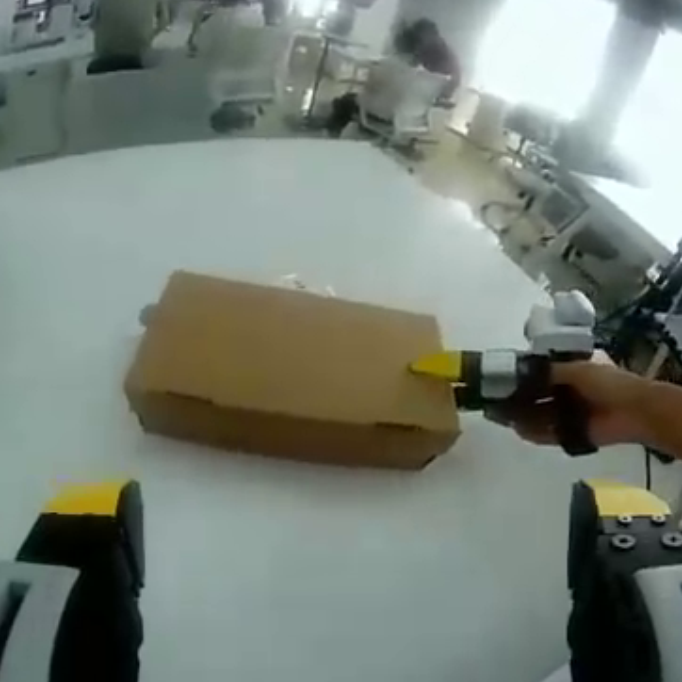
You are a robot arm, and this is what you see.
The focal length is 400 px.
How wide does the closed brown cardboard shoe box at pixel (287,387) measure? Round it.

7in.

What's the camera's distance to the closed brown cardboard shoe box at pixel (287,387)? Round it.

13in.

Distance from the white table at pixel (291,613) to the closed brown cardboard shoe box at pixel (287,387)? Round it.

8in.

